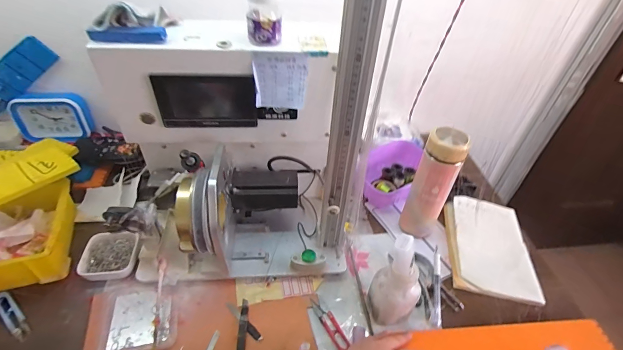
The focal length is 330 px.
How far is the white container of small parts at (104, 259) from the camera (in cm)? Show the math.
Edge pixels: (80, 256), (137, 256)
Physical size ≈ 9.6 cm
Size in pixels = 137 - 80 = 57 px
Depth = focal length * physical size / size in pixels = 330 * 9.6 / 57 = 55.6 cm
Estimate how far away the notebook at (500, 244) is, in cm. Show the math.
Edge pixels: (446, 203), (544, 305)
Physical size ≈ 26.9 cm
Size in pixels = sqrt((544 - 446)^2 + (305 - 203)^2) = 141 px
Depth = focal length * physical size / size in pixels = 330 * 26.9 / 141 = 63.0 cm
